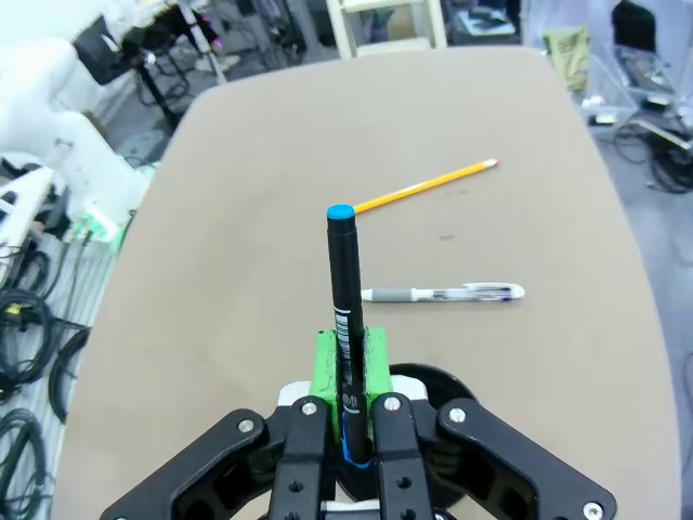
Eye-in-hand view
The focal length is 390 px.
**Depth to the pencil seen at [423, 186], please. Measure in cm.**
39.1 centimetres.

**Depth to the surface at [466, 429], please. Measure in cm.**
8.9 centimetres.

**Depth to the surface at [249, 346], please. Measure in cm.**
34.3 centimetres.

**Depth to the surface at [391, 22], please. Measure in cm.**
197.4 centimetres.

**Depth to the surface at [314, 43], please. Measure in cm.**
211.4 centimetres.

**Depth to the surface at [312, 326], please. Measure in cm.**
33.9 centimetres.

